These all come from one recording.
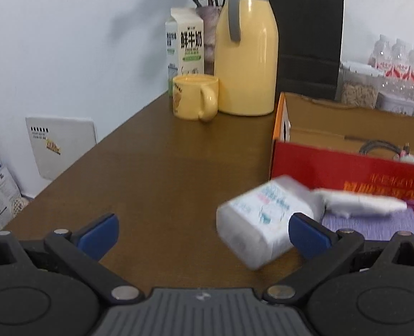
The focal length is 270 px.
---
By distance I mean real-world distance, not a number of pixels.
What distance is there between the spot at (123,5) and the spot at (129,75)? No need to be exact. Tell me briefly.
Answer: ~247 mm
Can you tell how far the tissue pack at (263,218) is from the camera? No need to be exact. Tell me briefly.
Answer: It's about 218 mm away.
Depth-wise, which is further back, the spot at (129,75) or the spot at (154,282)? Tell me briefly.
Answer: It would be the spot at (129,75).
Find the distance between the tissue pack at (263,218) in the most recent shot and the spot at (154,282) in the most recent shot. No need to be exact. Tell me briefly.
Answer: The distance is about 107 mm.
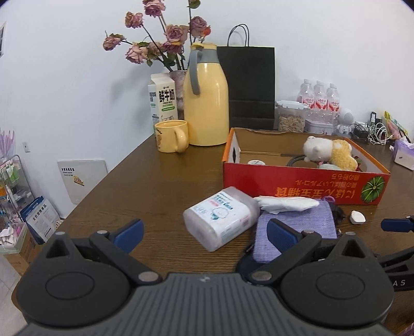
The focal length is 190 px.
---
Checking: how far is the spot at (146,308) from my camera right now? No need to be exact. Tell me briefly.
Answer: The spot at (146,308) sits about 43 mm away.
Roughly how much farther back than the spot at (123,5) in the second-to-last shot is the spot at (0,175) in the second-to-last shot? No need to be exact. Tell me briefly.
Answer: Something like 446 mm.
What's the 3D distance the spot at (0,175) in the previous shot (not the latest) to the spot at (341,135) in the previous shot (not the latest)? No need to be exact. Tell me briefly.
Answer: Somewhere around 1598 mm.
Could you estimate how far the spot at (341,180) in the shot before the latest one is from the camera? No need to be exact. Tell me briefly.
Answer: About 277 mm from the camera.
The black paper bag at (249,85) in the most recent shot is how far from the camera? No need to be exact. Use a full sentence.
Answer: The black paper bag at (249,85) in the most recent shot sits about 622 mm away.
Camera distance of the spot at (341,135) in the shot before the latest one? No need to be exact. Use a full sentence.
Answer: The camera is 469 mm from the spot at (341,135) in the shot before the latest one.
